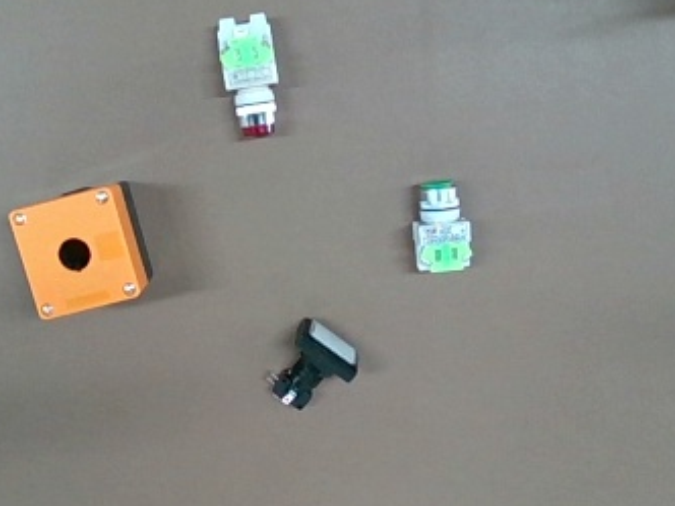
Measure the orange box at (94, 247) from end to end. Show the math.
Real size: about 8.1 cm
Edge pixels: (24, 267), (142, 235)
Size in the image = sqrt((142 - 24)^2 + (267 - 235)^2) = 122 px
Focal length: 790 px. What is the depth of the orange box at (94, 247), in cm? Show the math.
Depth = focal length * real size / size in the image = 790 * 8.1 / 122 = 52.5 cm
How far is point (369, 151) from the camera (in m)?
0.58
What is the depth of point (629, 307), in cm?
59.5
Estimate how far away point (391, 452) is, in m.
0.61
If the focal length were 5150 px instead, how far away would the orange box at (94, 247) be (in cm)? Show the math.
Depth = focal length * real size / size in the image = 5150 * 8.1 / 122 = 341.9 cm
